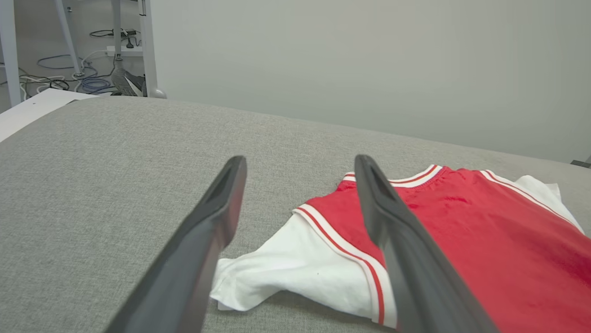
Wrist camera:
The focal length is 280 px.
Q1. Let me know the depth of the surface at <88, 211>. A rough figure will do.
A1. 24 centimeters

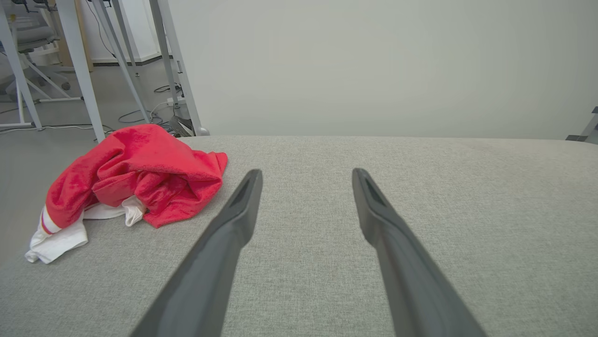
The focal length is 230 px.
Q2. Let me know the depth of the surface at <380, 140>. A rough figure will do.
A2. 46 centimeters

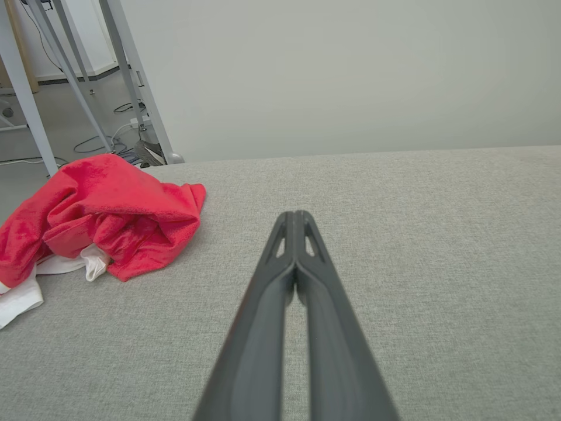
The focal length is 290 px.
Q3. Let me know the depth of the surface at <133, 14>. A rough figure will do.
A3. 56 centimeters

